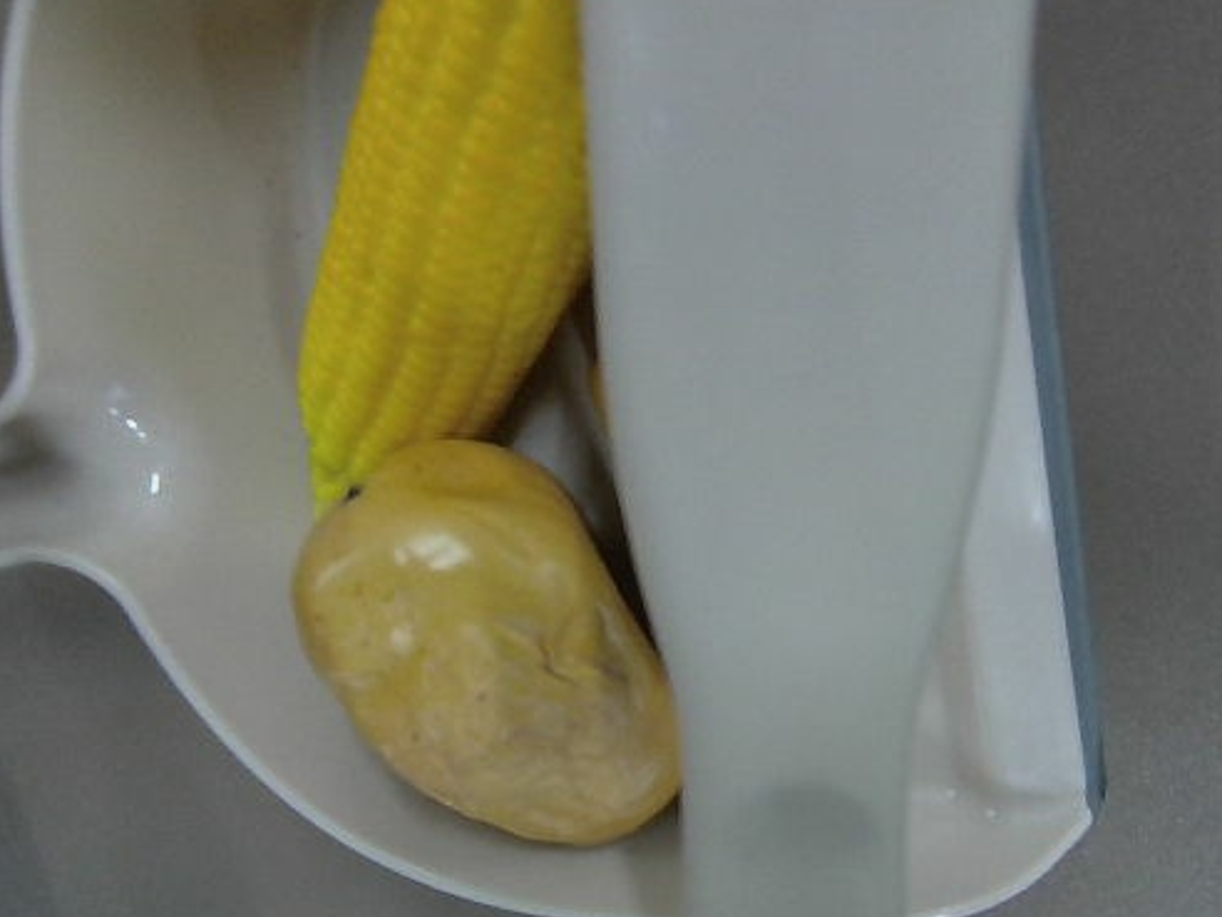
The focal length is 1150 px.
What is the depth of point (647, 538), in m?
0.111
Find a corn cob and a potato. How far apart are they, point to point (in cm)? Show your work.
Corn cob: at (455, 257), depth ≈ 19.1 cm
Potato: at (465, 622), depth ≈ 20.2 cm
Gap in the image plane ≈ 6.1 cm
Depth gap = 20.2 - 19.1 = 1.1 cm
Straight-line distance = √(gap in the image plane² + depth gap²) = √(6.1² + 1.1²) = 6.2 cm
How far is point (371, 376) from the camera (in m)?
0.212
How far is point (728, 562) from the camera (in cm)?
10.9
